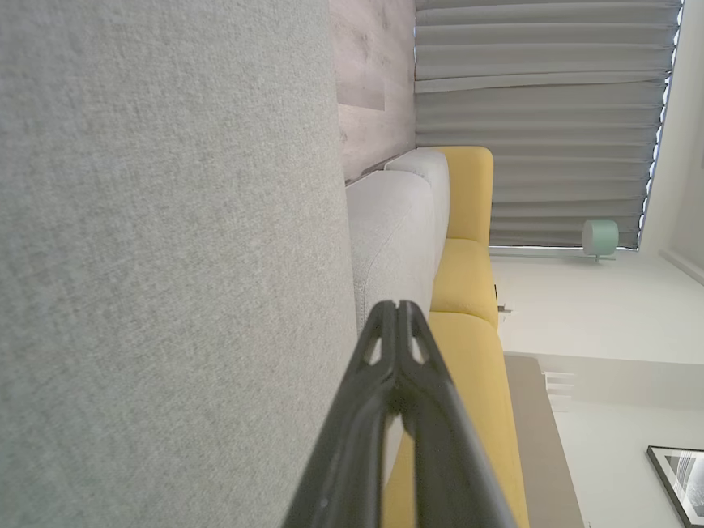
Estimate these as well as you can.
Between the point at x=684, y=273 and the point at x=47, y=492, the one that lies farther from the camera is the point at x=684, y=273.
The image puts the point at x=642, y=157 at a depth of ten feet.
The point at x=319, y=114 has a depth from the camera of one foot.
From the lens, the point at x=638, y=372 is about six feet away.
